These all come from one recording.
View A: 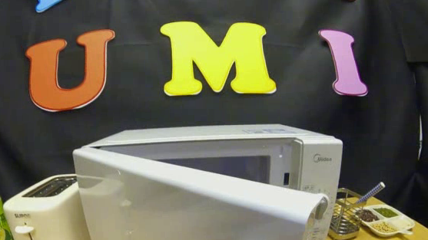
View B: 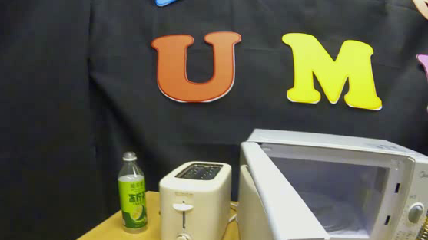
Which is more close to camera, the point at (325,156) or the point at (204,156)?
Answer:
The point at (325,156)
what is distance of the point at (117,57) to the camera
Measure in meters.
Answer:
0.84 meters
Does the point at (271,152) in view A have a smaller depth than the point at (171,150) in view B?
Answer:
Yes
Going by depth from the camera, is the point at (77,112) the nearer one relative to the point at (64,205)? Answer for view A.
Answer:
No
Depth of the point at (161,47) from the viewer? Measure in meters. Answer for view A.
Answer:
0.73 meters
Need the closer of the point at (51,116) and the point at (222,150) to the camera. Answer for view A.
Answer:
The point at (222,150)
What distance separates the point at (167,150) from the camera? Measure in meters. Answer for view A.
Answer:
0.33 meters
